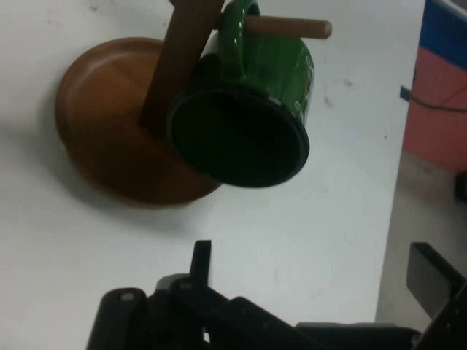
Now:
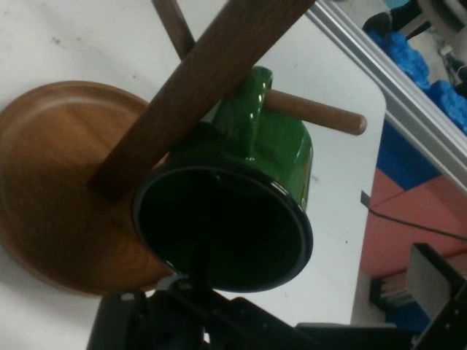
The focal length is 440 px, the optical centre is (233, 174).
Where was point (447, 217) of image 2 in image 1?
out of view
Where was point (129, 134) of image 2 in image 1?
[155, 76]
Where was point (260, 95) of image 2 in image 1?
[240, 22]
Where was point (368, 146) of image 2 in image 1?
[407, 41]
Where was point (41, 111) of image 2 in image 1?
[91, 72]
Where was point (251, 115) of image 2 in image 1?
[235, 40]
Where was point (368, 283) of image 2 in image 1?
[453, 178]
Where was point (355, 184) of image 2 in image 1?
[394, 81]
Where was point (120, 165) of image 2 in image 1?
[156, 103]
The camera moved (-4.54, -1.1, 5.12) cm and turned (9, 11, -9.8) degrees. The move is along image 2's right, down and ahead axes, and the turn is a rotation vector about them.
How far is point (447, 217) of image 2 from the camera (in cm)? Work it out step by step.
Same point in image 1: out of view, so can't triangulate
Depth by eye: about 107.4 cm
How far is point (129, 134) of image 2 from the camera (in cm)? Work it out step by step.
Same point in image 1: (155, 76)
Lens distortion: small
With the camera's turn undone = (155, 76) rotated by (-9, -11, 9.8) degrees = (80, 124)
Parallax in x = 80 - 129 = -49 px
Pixels from centre = 80 - 233 = -153 px
Depth = (focal length * move right - pixels from centre * move ahead) / parallax = (440 * (-4.54) - (-153) * 5.12) / (-49) = (-1997.6 - (-783.36)) / (-49) = -1214.24 / (-49) = 24.8 cm
